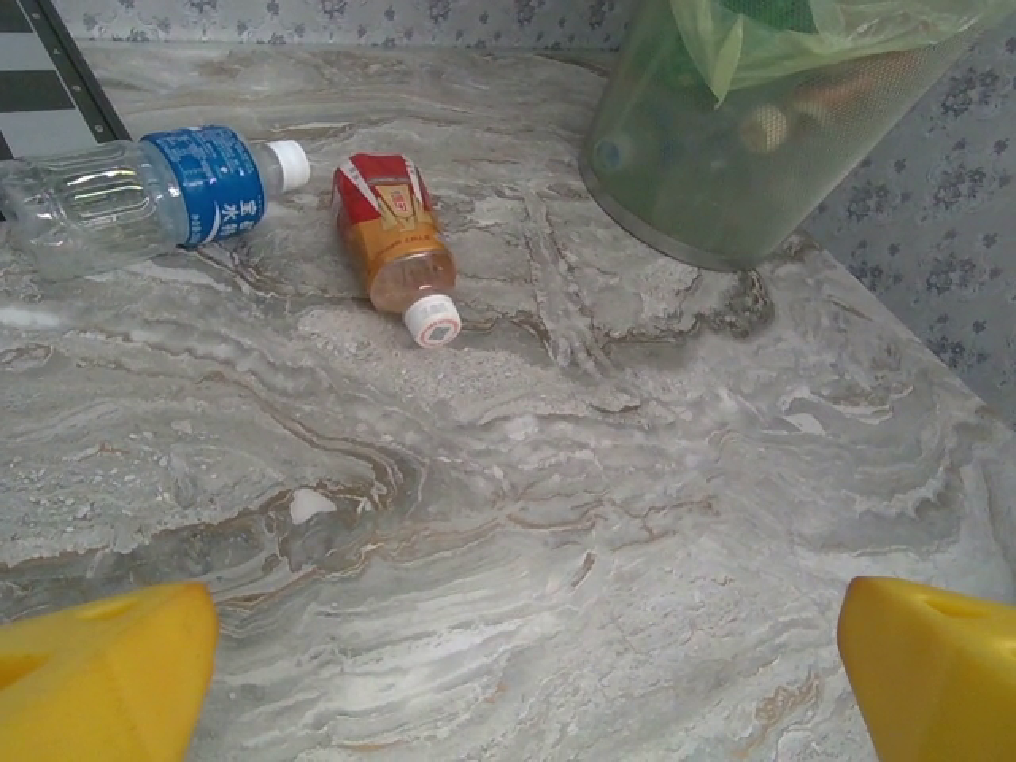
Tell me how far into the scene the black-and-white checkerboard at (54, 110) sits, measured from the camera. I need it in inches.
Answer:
14.0
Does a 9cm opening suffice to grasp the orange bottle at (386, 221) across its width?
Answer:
yes
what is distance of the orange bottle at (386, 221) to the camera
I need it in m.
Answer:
0.369
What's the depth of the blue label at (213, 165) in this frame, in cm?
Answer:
34.6
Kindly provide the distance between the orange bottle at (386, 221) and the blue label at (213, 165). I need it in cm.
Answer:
9.9
